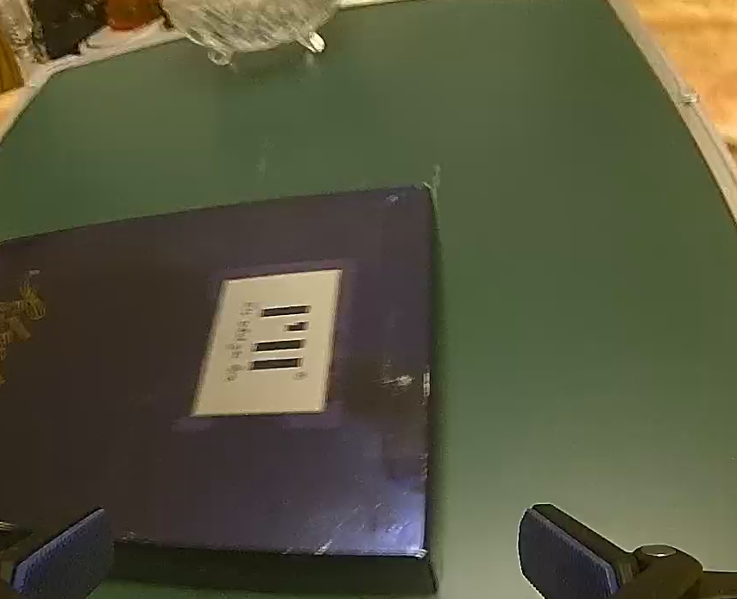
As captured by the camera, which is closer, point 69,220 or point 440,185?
point 440,185

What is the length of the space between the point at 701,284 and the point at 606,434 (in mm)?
96

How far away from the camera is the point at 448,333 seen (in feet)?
0.926

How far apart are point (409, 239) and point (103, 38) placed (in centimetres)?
179.7

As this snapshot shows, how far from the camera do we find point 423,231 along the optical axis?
10.12 inches

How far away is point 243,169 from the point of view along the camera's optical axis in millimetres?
389

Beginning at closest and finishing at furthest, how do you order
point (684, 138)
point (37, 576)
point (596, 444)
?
point (37, 576)
point (596, 444)
point (684, 138)

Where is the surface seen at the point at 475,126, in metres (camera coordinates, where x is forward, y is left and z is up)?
(0.378, -0.065, 0.105)

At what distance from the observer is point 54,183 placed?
42.7 centimetres

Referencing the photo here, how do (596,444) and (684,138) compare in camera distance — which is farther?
(684,138)

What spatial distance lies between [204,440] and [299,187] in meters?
0.193

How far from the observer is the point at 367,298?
239 mm

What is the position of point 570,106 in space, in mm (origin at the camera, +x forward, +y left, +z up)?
(380, -127, 122)

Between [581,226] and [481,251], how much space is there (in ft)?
0.177

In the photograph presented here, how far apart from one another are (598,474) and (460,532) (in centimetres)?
5.7

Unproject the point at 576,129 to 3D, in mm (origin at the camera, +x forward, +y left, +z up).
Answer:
(362, -125, 102)

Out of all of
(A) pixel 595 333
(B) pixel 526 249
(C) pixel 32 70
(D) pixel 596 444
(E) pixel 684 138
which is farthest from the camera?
(C) pixel 32 70

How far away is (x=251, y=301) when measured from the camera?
24.8 cm

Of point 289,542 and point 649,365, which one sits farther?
point 649,365

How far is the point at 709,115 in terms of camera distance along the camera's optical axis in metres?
0.380

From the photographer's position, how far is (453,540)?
0.727 feet

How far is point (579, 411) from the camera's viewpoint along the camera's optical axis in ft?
0.807

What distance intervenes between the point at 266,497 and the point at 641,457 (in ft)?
0.468
